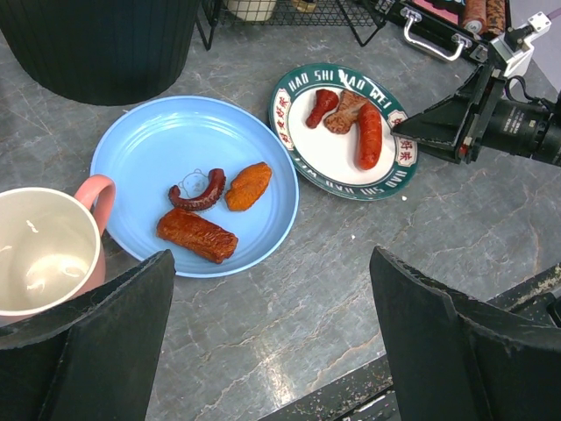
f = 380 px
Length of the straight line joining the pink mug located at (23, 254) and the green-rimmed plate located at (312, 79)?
376mm
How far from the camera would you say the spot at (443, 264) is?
451mm
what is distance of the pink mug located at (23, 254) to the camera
279mm
